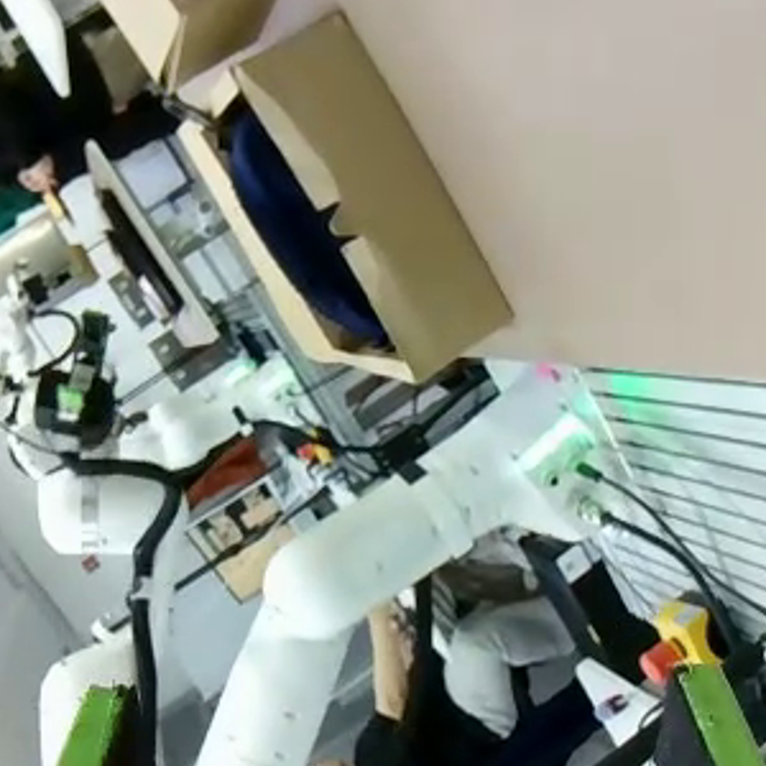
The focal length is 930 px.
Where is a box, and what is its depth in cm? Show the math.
Pixel: (315, 88)
Opposite edges: (256, 57), (431, 374)
Size in pixels = sqrt((431 - 256)^2 + (374 - 57)^2) = 362 px
Actual size: about 23.7 cm
Distance from the camera = focal length * actual size / size in pixels = 930 * 23.7 / 362 = 60.9 cm
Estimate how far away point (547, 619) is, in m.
3.036
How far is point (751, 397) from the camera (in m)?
0.680
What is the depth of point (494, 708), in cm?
300.2
